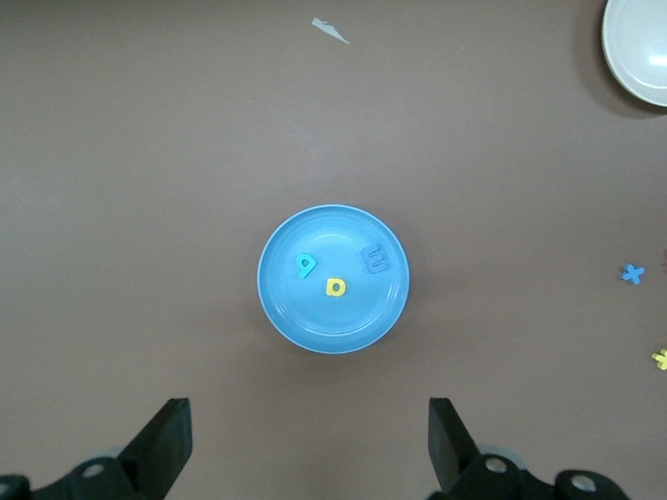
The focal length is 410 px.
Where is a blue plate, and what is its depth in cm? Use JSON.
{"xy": [331, 271], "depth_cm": 54.2}
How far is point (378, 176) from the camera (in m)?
0.535
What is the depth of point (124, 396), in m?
0.567
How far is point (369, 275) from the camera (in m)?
0.542
